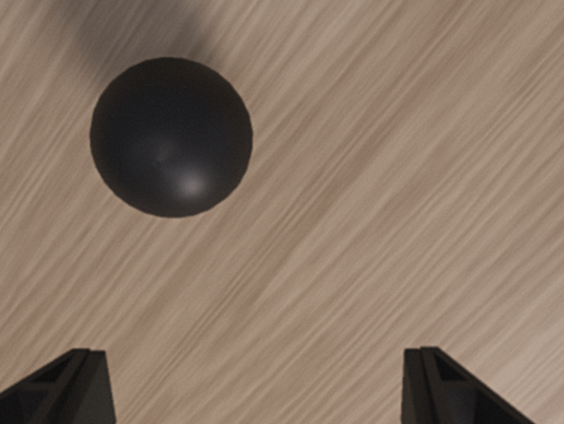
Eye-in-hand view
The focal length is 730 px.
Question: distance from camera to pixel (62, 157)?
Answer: ~21.0 centimetres

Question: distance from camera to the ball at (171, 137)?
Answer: ~16.5 centimetres

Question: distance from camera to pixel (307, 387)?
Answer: ~23.6 centimetres

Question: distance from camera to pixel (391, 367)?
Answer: ~23.1 centimetres

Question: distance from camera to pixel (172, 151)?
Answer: ~16.6 centimetres

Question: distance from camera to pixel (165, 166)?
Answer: ~16.7 centimetres

